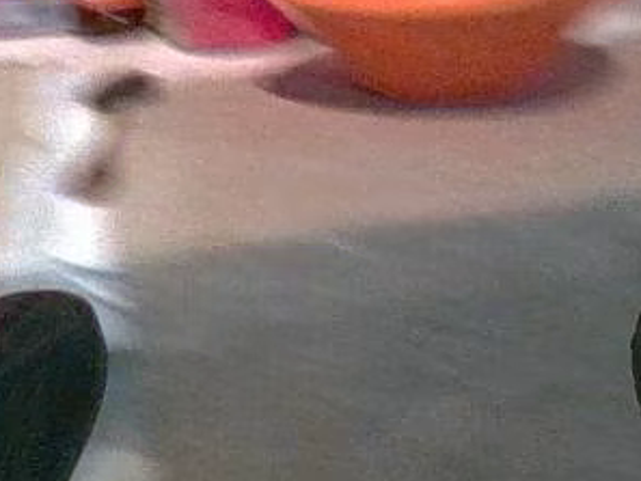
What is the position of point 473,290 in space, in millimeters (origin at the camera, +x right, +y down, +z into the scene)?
(55, 18, 315)

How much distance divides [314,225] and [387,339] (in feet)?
0.17

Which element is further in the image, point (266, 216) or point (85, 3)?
point (85, 3)

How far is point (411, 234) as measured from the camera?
302 mm

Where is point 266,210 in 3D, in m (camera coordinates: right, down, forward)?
(-0.019, -0.010, 0.317)

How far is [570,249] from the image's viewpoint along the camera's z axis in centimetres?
31.6

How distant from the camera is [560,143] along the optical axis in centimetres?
36.5

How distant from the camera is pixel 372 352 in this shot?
32.0 centimetres

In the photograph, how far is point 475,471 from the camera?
14.22 inches

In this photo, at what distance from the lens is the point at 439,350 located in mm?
325

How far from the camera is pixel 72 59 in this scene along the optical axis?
0.56m

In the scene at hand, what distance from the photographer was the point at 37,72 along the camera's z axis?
0.52 m

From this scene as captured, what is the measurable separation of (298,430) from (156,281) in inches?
3.36

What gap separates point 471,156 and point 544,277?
0.06 m

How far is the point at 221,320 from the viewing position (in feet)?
0.99

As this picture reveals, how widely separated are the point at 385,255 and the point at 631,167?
10.6 cm

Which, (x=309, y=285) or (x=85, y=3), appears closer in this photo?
(x=309, y=285)

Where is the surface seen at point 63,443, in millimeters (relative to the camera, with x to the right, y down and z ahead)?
(-26, 21, 91)

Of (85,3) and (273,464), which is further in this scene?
(85,3)

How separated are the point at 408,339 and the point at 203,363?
0.243 ft

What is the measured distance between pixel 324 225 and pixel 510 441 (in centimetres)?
12.6
